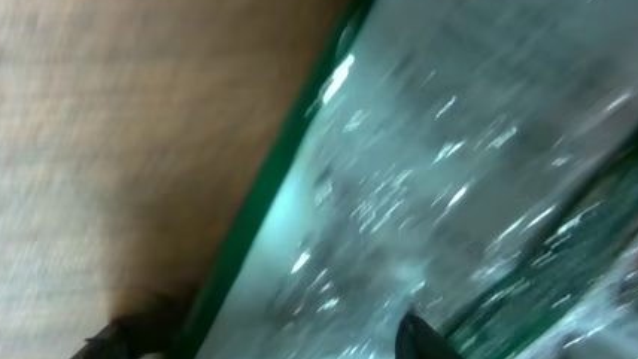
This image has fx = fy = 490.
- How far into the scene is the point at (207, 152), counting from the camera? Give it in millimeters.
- About 81 mm.
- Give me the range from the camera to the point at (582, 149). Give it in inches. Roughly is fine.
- About 4 in.
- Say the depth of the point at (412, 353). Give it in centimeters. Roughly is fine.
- About 9 cm.
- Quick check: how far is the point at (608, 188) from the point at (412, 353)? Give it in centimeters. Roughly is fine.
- About 5 cm.
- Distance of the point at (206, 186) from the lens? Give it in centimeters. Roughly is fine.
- About 8 cm.
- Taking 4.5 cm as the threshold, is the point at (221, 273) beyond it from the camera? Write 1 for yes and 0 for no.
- 1
